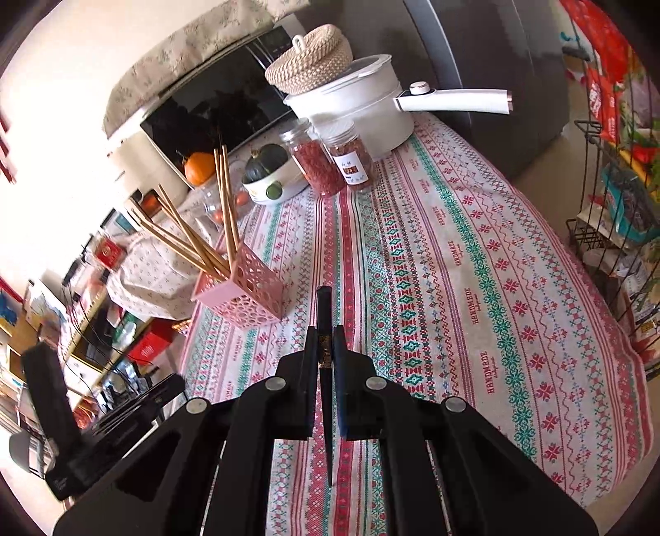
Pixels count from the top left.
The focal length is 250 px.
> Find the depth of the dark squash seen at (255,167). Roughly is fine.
50 centimeters.
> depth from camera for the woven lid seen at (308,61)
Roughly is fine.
31 centimeters.
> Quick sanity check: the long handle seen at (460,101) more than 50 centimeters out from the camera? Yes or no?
No.
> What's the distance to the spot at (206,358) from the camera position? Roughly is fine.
37 centimeters.
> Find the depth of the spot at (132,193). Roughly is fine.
59 centimeters.
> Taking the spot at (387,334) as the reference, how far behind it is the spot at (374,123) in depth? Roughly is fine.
14 centimeters.
